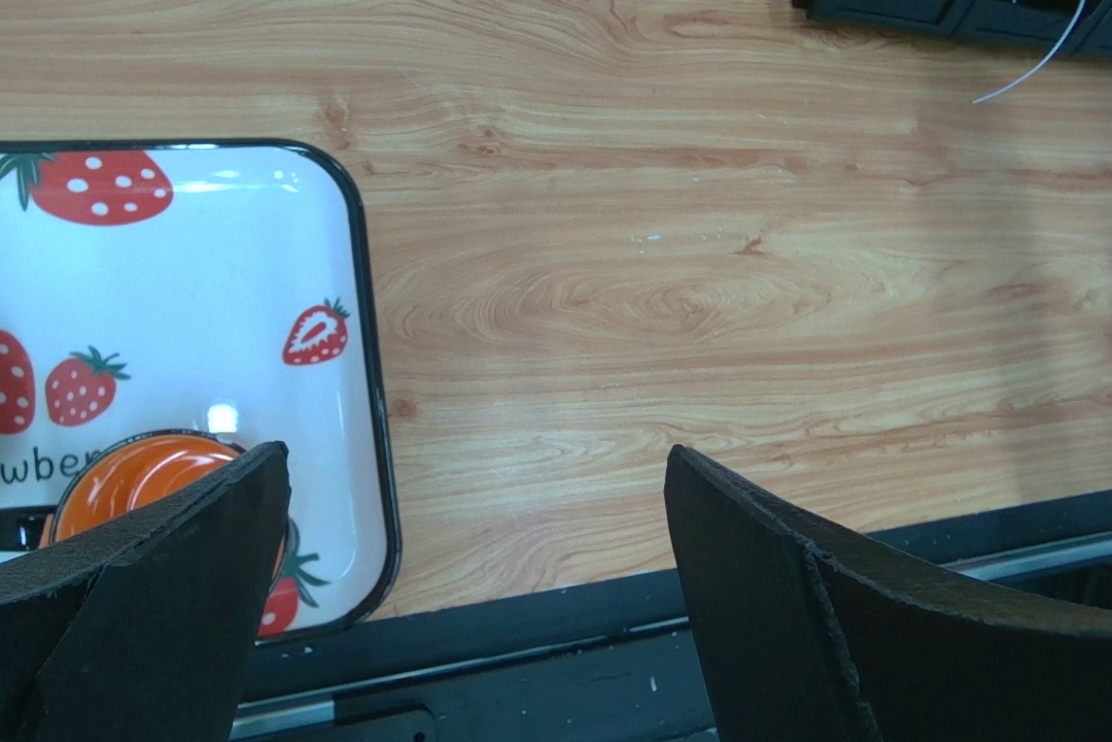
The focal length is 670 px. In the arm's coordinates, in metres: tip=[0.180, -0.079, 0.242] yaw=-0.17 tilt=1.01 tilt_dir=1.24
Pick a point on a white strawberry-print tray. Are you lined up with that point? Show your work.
White strawberry-print tray: pixel (138, 269)
Going straight down, the gripper lands at: (374, 456)
Error right in the picture ≈ -0.127 m
Error up in the picture ≈ 0.096 m
Picture right, in the arm's axes = (cos(yaw), sin(yaw)) = (cos(-0.17), sin(-0.17)) = (0.986, -0.169)
Picture up, in the arm's axes = (-sin(yaw), cos(yaw)) = (0.169, 0.986)
Move = error right * picture right + error up * picture up = -0.127 * (0.986, -0.169) + 0.096 * (0.169, 0.986) = (-0.109, 0.116) m
Goal = tip + move = (0.180, -0.079) + (-0.109, 0.116) = (0.071, 0.037) m
Distance to move = sqrt((-0.109)^2 + 0.116^2) = 0.159 m
Lined up (within 0.02 m)? 0.159 >= 0.02, so no
